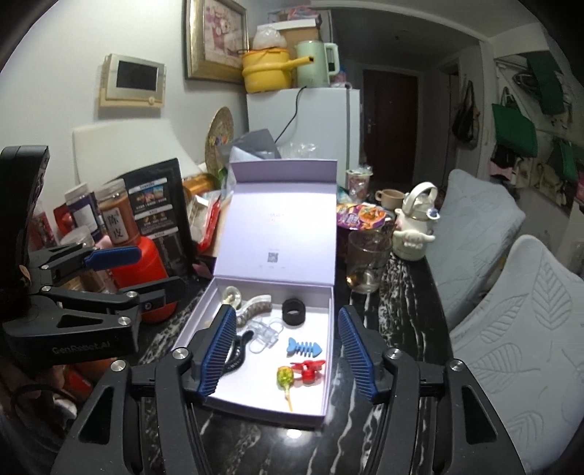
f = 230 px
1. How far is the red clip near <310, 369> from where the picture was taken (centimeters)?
27.9 cm
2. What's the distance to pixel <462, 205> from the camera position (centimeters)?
61.0 cm
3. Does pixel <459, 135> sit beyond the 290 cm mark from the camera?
Nope
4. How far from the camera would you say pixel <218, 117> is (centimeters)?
56.3 cm
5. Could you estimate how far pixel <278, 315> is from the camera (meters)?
0.394 m
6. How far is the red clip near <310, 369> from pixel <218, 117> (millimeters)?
668 mm
